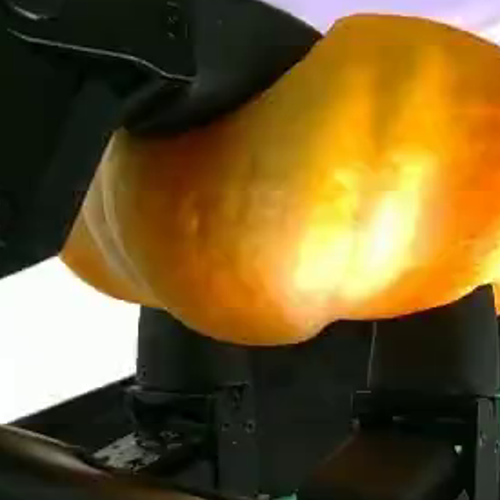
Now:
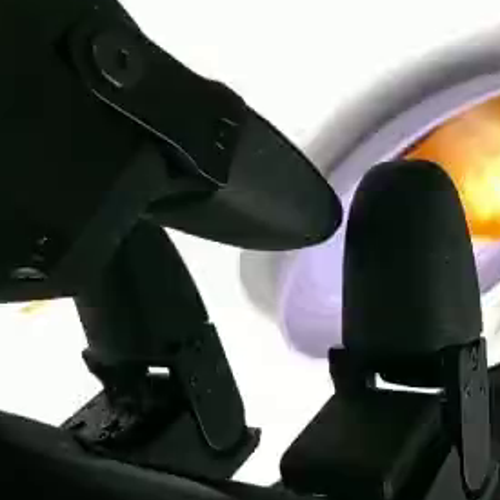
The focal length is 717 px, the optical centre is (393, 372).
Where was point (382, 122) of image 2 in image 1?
out of view
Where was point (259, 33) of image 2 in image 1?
out of view
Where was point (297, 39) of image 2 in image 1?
out of view
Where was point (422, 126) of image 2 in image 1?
out of view
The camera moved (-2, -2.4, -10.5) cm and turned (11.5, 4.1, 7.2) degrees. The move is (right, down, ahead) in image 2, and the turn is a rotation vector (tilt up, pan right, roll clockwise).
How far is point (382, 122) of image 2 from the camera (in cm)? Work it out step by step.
Same point in image 1: out of view, so can't triangulate
Depth by eye ≈ 29.9 cm
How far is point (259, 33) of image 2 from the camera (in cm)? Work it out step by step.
Same point in image 1: out of view, so can't triangulate
Depth by eye ≈ 22.8 cm
